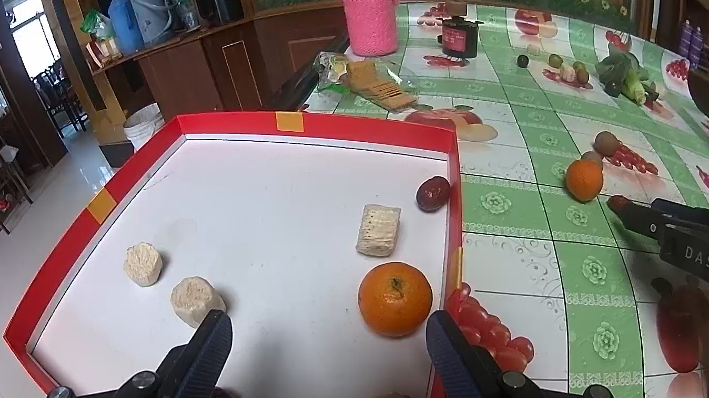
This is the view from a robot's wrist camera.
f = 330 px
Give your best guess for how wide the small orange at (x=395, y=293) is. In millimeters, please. Roughly 33 millimeters.
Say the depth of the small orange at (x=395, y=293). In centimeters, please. Estimated at 13.6 centimeters.
